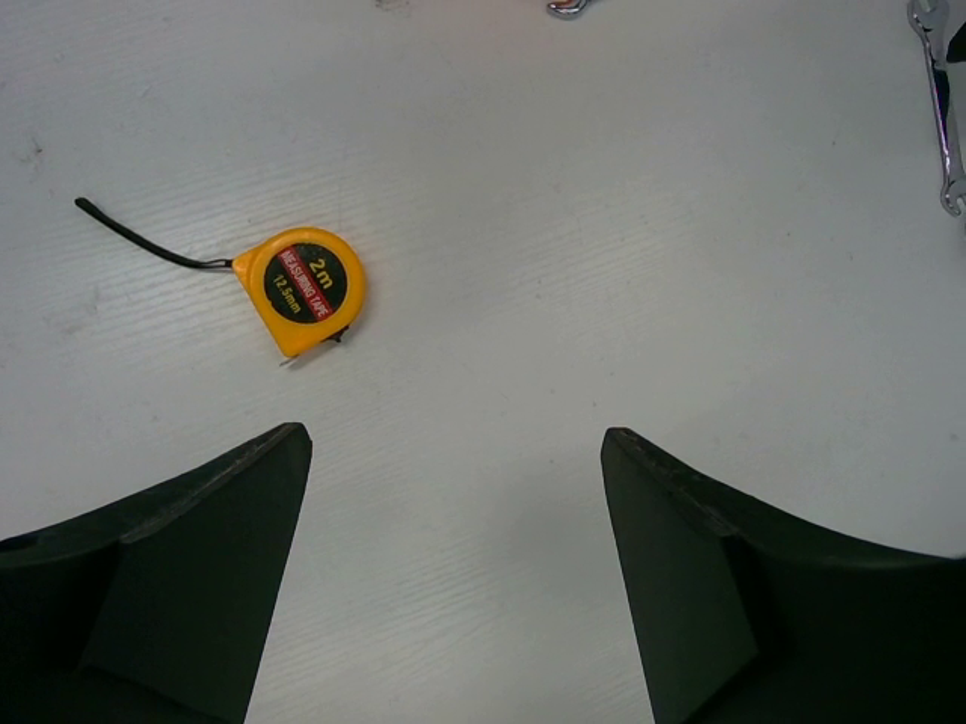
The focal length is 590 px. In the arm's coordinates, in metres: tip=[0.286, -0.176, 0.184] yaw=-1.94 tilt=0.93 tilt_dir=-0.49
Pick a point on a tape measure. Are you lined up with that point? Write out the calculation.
Tape measure: pixel (304, 278)
Going straight down, the gripper lands at: (414, 415)
Error right in the picture: about -0.056 m
Error up in the picture: about 0.067 m
Picture right, in the arm's axes = (cos(yaw), sin(yaw)) = (cos(-1.94), sin(-1.94)) = (-0.361, -0.933)
Picture up, in the arm's axes = (-sin(yaw), cos(yaw)) = (0.933, -0.361)
Move = error right * picture right + error up * picture up = -0.056 * (-0.361, -0.933) + 0.067 * (0.933, -0.361) = (0.083, 0.028) m
Target = tip + move = (0.286, -0.176) + (0.083, 0.028) = (0.369, -0.148) m
Length of the move = sqrt(0.083^2 + 0.028^2) = 0.088 m
Lined up (within 0.02 m)? 0.088 >= 0.02, so no
